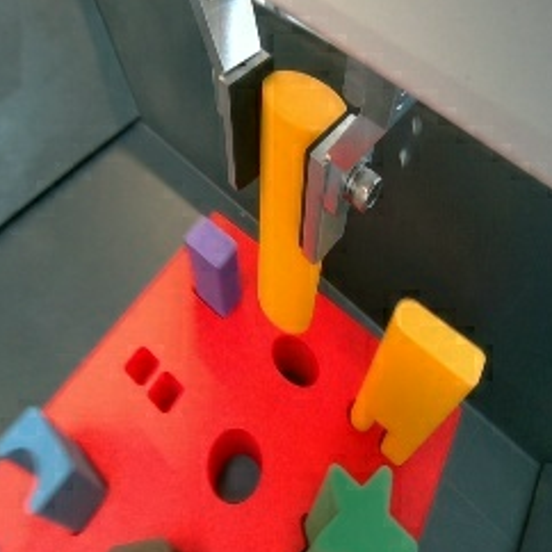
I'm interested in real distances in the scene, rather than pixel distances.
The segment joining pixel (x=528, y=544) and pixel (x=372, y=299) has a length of 169 mm.
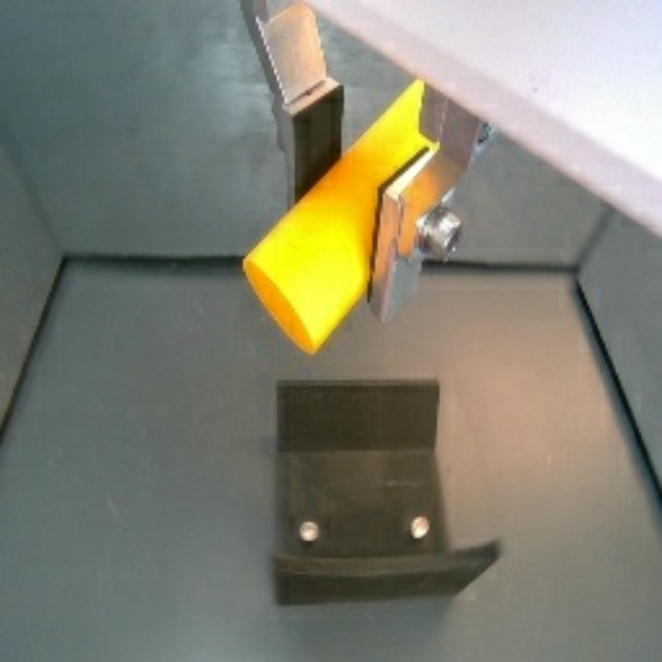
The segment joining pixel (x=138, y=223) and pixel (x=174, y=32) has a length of 132 mm.
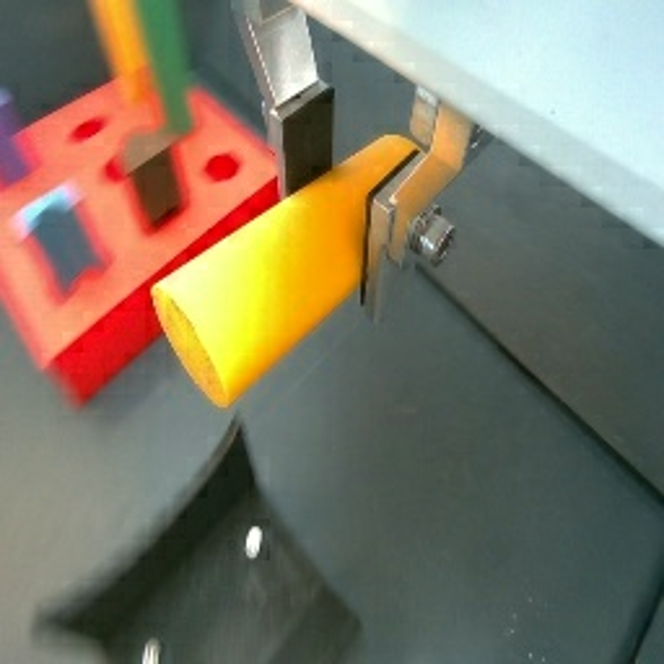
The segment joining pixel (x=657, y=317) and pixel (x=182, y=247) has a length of 355 mm.
